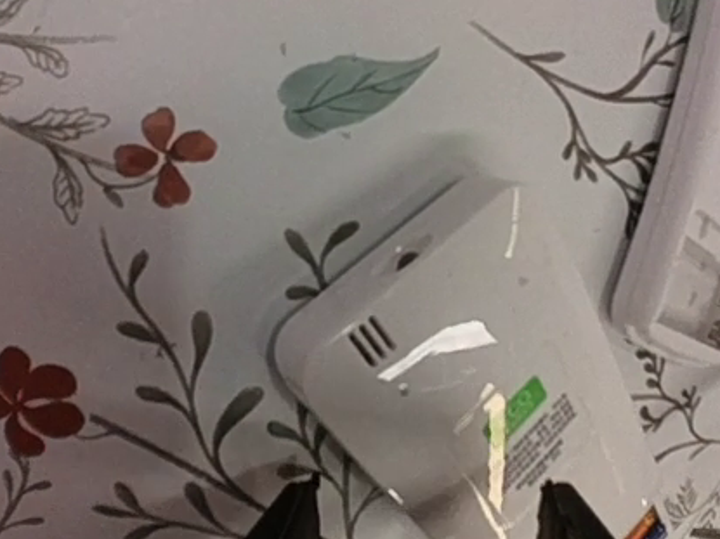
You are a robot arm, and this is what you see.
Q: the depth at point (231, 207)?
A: ~9.4 centimetres
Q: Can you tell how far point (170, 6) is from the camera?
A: ~8.3 centimetres
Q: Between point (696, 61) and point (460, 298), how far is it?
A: ~9.4 centimetres
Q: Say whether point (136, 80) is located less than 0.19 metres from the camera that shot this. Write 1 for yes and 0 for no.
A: 1
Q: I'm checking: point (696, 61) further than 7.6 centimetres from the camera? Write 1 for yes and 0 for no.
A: 1
